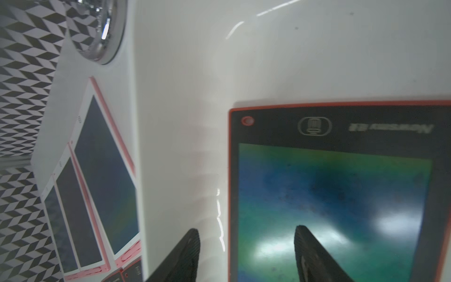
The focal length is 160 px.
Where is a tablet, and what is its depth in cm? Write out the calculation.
Location: (102, 159)
Endpoints: (81, 104), (138, 252)
Apparent size = √((138 − 81)² + (252 − 104)²) = 159 px
Actual size ≈ 26.7 cm
Distance = focal length × actual size ÷ apparent size = 160 × 26.7 ÷ 159 = 26.9 cm
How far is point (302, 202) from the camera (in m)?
0.121
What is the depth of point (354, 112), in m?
0.099
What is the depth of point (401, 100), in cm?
9.1
